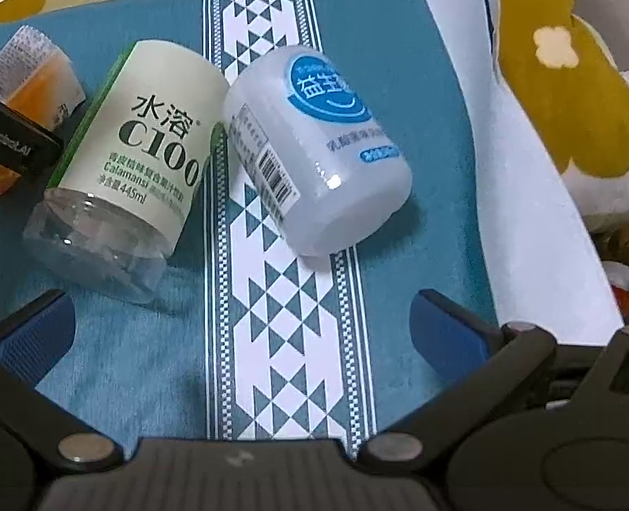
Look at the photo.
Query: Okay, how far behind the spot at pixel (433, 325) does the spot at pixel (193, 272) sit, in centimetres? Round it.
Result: About 10 centimeters further away.
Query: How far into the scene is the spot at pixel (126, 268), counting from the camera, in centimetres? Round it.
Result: Roughly 21 centimeters from the viewpoint.
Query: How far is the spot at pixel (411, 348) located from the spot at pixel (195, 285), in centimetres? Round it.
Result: About 10 centimeters, straight-line.
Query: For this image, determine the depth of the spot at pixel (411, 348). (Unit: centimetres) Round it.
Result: Approximately 22 centimeters.
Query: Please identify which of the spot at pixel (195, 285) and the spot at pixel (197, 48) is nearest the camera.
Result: The spot at pixel (195, 285) is closer.
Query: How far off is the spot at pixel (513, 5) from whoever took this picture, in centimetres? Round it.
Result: Depth: 42 centimeters.
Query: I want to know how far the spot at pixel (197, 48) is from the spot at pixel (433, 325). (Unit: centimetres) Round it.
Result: Best guess: 23 centimeters.
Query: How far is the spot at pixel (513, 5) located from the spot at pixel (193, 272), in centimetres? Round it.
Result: roughly 38 centimeters
